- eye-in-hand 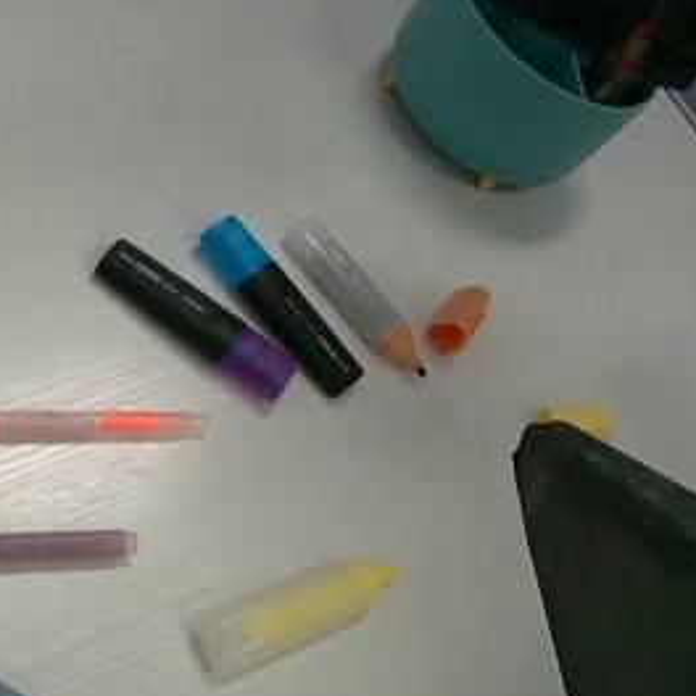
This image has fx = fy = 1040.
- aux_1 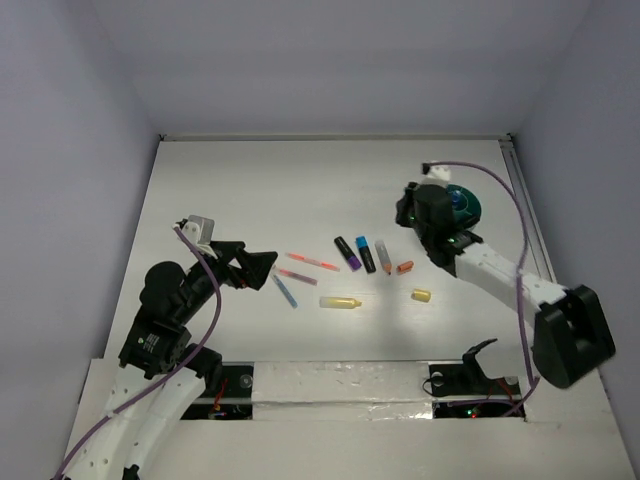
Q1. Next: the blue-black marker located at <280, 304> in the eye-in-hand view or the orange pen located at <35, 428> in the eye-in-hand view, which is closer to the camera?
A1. The orange pen

